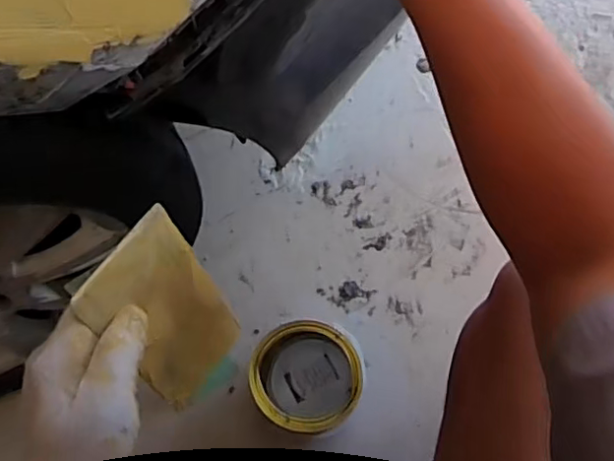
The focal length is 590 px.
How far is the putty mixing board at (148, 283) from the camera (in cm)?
43.9
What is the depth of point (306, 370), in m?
0.813
